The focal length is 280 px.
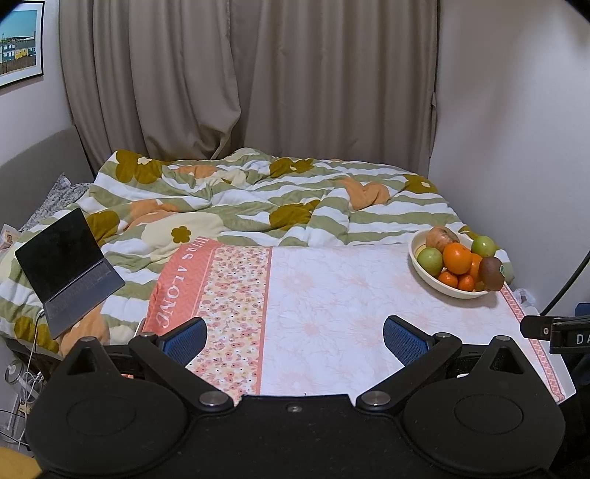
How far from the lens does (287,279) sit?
468 millimetres

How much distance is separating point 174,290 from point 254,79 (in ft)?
4.105

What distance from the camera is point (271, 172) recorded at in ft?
4.096

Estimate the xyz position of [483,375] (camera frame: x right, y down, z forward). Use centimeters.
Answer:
(5.5, 3.4, 6.1)

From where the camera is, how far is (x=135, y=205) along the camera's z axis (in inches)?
36.65

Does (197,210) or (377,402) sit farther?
(197,210)

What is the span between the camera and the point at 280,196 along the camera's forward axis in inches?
42.19

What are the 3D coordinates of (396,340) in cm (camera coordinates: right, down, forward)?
(4.9, 4.0, 12.3)

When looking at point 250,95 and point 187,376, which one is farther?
point 250,95

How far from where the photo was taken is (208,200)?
1.046 metres

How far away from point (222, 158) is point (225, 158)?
0.106 meters

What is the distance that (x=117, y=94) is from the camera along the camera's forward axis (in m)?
1.099

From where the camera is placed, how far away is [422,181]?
4.070 feet

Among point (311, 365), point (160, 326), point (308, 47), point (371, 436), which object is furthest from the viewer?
point (308, 47)

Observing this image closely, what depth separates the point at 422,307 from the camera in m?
0.416

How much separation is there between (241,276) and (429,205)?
896 millimetres

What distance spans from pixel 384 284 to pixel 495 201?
2.832 ft

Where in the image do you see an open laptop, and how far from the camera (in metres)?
[68,265], 0.686 metres
